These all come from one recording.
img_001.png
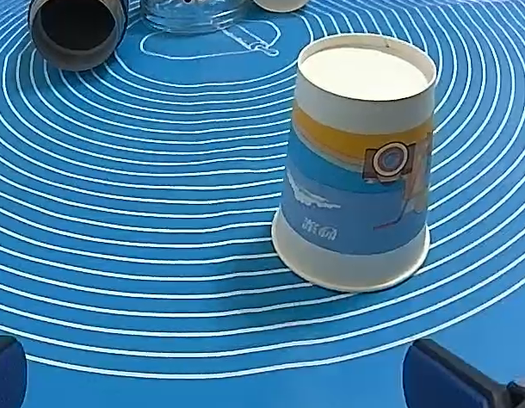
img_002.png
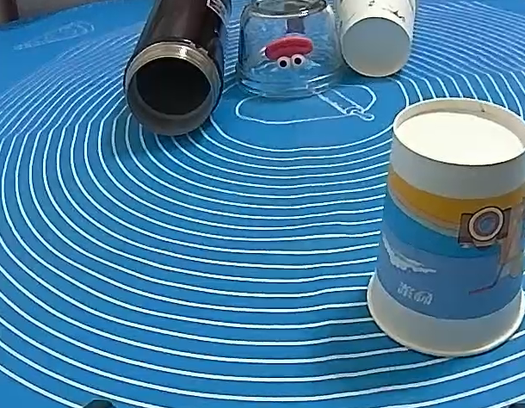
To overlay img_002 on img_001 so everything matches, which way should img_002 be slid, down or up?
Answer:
up
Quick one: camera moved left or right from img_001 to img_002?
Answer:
left
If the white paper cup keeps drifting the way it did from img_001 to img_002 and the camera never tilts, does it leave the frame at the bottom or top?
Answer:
bottom
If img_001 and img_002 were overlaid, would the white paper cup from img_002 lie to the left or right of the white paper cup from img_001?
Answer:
right
